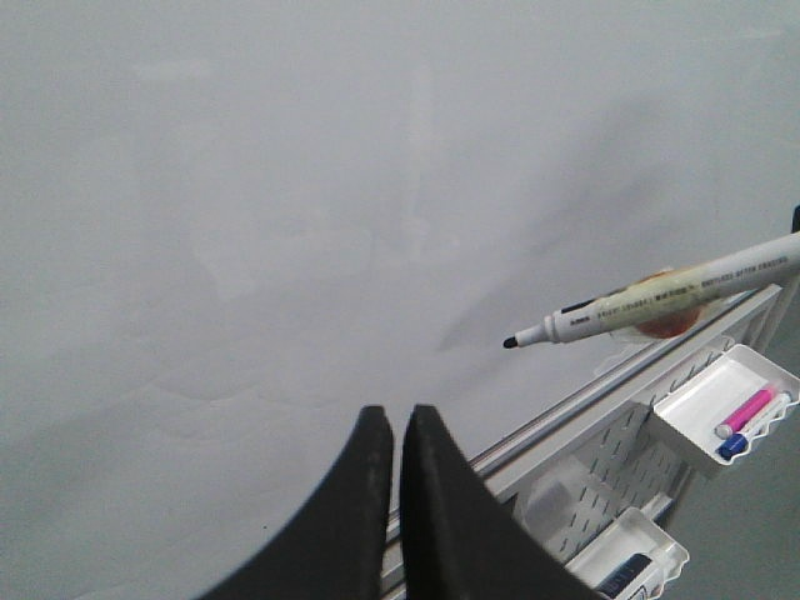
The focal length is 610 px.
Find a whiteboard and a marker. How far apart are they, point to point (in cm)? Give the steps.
Whiteboard: pixel (288, 215), depth ≈ 20.5 cm
Marker: pixel (754, 268), depth ≈ 23.5 cm
Gap across the image ≈ 17.2 cm
Depth gap = 23.5 - 20.5 = 3.0 cm
Total distance = √(gap across the image² + depth gap²) = √(17.2² + 3.0²) = 17.5 cm
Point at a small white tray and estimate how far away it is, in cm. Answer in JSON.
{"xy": [684, 419], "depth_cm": 64.4}
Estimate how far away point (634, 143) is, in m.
0.33
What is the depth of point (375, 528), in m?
0.07
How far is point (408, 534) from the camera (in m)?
0.10
